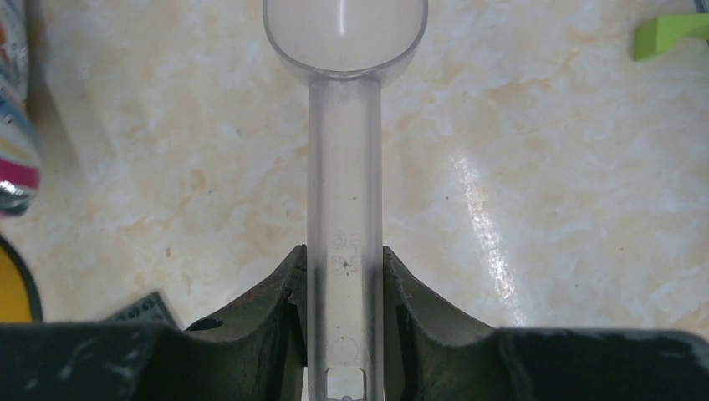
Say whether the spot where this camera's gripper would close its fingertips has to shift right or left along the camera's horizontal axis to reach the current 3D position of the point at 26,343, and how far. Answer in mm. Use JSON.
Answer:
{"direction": "left", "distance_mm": 26}

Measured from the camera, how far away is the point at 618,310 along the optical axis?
29.6cm

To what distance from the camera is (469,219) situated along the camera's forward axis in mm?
304

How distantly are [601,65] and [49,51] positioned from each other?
19.10 inches

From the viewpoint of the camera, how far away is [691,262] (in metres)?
0.29

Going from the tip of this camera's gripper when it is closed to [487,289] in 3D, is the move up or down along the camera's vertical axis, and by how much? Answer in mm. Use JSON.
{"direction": "down", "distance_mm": 53}

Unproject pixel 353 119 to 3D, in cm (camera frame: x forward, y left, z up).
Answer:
(11.9, 0.1, 2.7)

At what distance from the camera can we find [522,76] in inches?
11.50

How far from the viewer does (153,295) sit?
13.08 inches

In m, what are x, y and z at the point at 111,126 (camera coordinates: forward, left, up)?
(0.331, 0.225, 0.071)

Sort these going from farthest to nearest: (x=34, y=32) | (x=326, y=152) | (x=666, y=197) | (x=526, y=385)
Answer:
(x=34, y=32), (x=666, y=197), (x=326, y=152), (x=526, y=385)

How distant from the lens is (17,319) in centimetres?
33.9

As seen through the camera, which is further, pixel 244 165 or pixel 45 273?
pixel 45 273

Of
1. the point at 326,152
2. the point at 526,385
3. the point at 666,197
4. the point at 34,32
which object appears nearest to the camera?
the point at 526,385

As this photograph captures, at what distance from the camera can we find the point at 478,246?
304 mm

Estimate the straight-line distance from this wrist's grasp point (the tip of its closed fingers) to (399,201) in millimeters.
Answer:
166

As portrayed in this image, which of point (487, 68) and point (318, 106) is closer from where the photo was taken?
point (318, 106)

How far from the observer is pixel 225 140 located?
32.1 centimetres

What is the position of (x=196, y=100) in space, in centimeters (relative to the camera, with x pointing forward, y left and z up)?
(32.1, 14.1, 9.2)

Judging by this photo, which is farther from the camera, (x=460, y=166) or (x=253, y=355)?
(x=460, y=166)

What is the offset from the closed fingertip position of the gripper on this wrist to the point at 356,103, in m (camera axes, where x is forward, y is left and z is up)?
(-0.030, -0.005, 0.053)

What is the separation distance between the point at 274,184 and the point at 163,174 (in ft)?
0.35

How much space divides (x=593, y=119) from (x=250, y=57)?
29.1 cm

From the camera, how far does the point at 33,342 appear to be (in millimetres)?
32

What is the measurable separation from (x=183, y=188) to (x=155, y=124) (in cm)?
6.3

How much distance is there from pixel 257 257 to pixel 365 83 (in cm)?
24.1

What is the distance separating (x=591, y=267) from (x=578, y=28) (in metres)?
0.19
